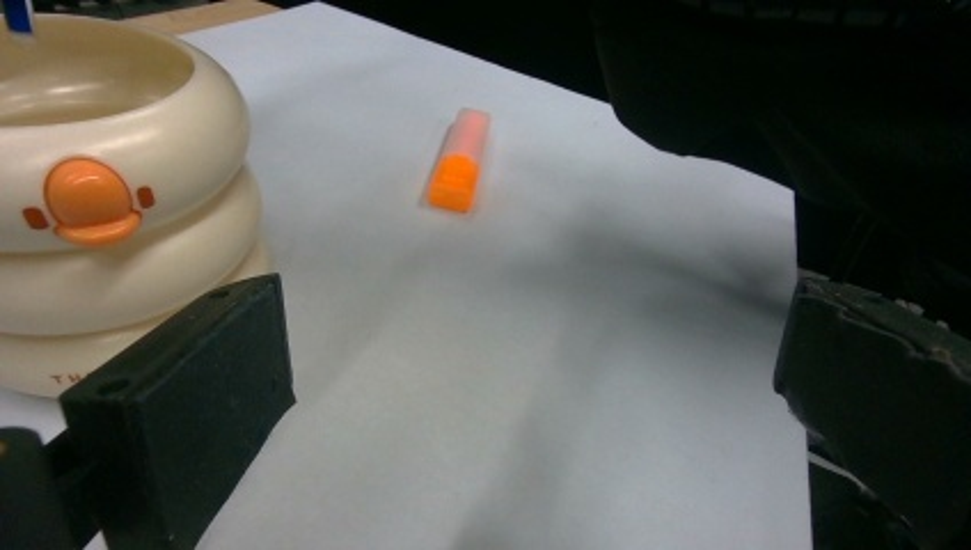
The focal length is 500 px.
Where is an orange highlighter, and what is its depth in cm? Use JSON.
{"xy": [454, 184], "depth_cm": 29.0}
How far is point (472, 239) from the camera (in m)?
0.279
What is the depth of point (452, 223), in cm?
28.6
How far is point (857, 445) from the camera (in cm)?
7.2
